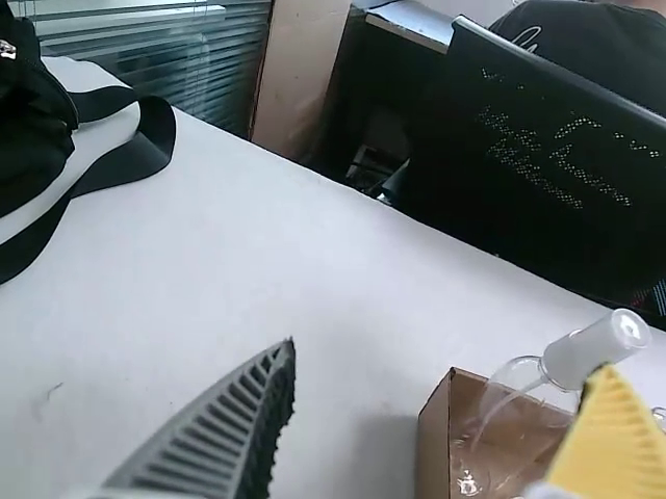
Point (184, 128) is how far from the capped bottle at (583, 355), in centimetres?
48.7 centimetres

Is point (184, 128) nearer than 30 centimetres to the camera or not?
No

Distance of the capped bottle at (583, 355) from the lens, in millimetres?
206 millimetres

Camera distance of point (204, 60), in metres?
1.024 metres

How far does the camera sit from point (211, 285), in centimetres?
36.9 centimetres

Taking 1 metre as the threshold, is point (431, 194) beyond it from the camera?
No

